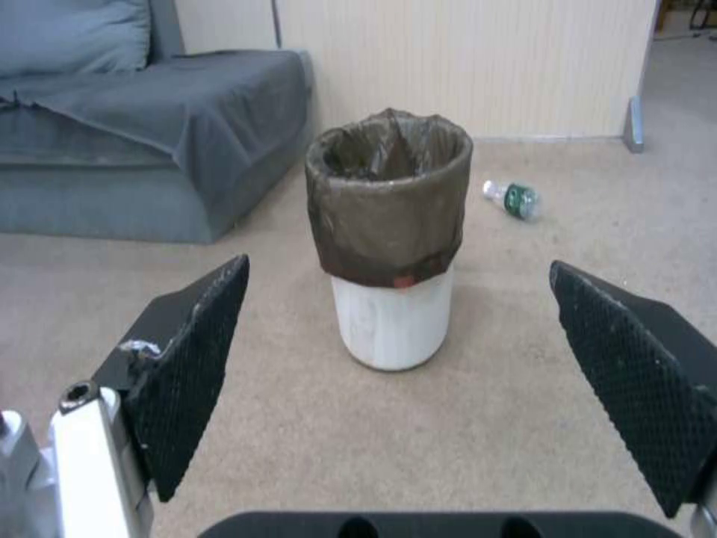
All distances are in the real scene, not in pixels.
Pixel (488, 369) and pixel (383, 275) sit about 0.22 meters from each other.
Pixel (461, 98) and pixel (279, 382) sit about 1.17 meters from each other.
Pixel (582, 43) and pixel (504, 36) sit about 0.26 meters from each other.
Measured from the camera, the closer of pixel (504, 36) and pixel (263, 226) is pixel (263, 226).
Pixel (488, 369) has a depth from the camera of 0.58 meters.
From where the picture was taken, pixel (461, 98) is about 1.43 meters away.
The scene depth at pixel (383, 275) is 0.51 meters.
